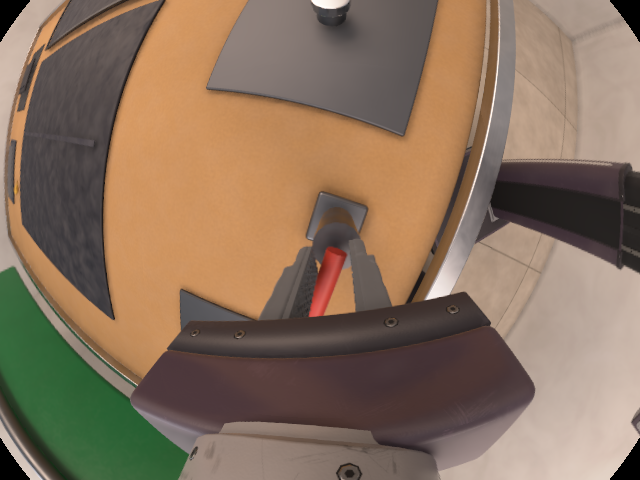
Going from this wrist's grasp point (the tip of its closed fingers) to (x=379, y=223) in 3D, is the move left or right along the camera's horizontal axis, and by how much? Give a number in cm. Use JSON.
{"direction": "right", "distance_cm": 7.1}

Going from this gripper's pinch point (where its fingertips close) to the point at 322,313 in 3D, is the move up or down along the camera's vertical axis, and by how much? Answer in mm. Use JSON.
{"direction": "down", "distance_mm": 52}

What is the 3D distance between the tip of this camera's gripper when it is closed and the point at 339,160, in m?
0.156

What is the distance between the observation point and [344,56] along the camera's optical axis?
236 millimetres

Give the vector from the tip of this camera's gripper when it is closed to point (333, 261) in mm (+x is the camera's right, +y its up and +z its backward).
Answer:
(0, -4, 7)

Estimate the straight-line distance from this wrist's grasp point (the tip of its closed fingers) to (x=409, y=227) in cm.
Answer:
16.8

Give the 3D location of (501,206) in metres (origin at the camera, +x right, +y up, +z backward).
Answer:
(0.736, 0.136, -0.706)

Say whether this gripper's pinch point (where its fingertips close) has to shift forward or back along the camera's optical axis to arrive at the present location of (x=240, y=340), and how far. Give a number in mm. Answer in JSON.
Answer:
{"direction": "back", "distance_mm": 118}

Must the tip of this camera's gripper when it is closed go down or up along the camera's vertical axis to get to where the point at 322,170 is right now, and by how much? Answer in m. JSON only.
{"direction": "up", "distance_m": 0.105}

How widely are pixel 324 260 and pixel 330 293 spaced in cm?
3.0

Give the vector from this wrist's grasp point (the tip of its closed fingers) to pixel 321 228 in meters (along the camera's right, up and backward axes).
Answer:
(-0.009, 0.023, -0.008)

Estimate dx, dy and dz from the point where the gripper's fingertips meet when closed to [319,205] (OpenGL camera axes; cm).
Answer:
(-1.1, 5.8, -10.7)

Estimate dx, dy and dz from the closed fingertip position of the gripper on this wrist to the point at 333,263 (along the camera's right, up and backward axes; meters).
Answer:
(0.000, -0.005, 0.006)

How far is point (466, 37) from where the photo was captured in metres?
0.207

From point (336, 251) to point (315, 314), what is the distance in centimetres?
6.0

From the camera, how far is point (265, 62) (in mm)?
244

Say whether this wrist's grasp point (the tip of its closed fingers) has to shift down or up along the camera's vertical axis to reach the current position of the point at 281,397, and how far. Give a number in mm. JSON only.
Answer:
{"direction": "down", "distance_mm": 23}

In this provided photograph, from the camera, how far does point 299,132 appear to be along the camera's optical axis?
0.913ft

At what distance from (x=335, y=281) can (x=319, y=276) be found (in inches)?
0.55

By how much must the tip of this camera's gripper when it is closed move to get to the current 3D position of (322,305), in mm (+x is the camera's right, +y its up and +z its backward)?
(-9, -43, -6)
